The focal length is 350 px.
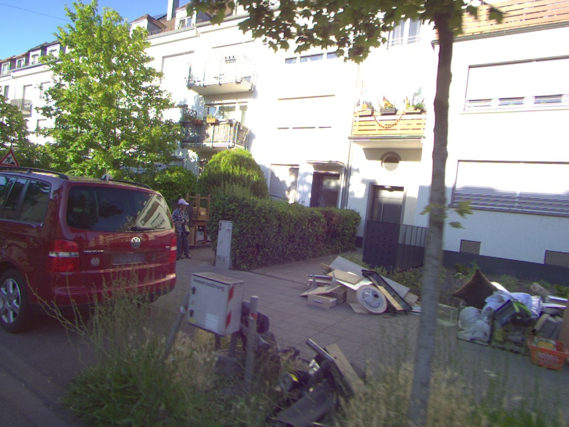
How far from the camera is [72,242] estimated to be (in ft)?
11.3

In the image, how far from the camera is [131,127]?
14.8 metres

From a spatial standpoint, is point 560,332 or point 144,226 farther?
point 560,332

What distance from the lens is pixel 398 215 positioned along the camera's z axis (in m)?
13.8

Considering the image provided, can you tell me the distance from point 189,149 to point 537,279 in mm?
15964

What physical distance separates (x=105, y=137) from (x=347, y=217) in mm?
9999

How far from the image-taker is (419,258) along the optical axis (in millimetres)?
11708

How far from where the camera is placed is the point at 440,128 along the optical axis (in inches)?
82.1

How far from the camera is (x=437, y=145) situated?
2097mm

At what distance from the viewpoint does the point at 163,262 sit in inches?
167

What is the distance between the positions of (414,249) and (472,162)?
3.79 m

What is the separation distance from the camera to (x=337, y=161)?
591 inches

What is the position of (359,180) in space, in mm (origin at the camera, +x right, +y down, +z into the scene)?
(3077, -1294, 14471)

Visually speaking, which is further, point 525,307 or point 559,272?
point 559,272

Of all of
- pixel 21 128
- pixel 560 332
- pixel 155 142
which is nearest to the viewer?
pixel 560 332

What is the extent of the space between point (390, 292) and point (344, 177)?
29.9ft

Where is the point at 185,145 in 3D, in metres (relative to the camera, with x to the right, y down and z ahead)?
(-5.05, -3.35, 18.15)

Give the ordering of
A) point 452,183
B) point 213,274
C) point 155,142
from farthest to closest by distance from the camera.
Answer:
point 155,142, point 213,274, point 452,183

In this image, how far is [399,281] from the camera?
6.54 m

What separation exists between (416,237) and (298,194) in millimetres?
5916

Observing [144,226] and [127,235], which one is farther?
[144,226]

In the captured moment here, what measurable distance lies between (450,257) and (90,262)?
2978 millimetres

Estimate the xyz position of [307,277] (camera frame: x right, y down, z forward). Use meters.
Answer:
(0.54, 1.43, 8.17)
